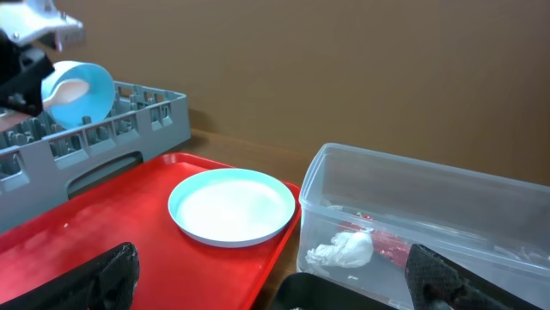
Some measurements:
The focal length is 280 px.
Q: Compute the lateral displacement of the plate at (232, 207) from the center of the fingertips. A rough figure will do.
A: left by 6 cm
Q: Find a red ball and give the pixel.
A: no red ball in this image
